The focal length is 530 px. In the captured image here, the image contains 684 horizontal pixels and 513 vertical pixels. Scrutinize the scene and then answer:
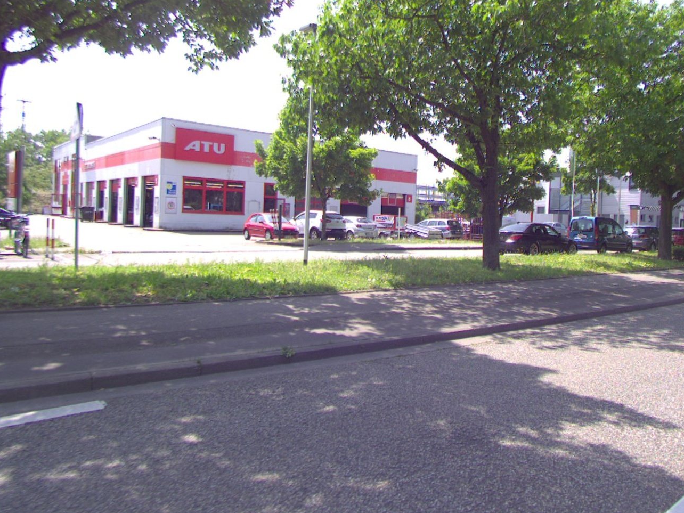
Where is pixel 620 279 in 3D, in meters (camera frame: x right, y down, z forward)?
(7.47, 0.61, 13.85)

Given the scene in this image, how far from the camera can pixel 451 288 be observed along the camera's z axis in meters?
11.0

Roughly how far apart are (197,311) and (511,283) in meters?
7.55

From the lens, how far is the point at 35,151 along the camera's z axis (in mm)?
67155

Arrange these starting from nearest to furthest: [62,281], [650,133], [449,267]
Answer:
[62,281] < [449,267] < [650,133]

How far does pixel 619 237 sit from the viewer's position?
80.0 ft

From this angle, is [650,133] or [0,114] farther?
[650,133]

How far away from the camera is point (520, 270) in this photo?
46.6 ft

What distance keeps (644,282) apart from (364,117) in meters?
8.52

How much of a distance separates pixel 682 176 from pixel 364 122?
14956mm

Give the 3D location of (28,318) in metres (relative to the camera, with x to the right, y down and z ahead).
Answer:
(-4.00, 0.76, 7.01)

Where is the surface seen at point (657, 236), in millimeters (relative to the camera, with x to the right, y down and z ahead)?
(16602, -978, 27017)

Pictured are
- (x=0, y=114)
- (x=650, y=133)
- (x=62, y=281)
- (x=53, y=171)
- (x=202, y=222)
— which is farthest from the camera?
(x=53, y=171)

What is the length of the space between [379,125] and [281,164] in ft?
32.7

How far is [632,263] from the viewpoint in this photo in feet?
57.1

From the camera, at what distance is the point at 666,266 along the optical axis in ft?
60.5

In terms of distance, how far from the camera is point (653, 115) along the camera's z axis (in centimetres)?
1660

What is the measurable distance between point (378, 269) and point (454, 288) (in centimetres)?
241

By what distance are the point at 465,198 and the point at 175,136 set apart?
19.2 m

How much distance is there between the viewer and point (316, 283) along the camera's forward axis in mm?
10439

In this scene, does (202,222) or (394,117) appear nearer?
(394,117)

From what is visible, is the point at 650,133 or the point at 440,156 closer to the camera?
the point at 440,156

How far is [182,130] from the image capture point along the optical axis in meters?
34.5
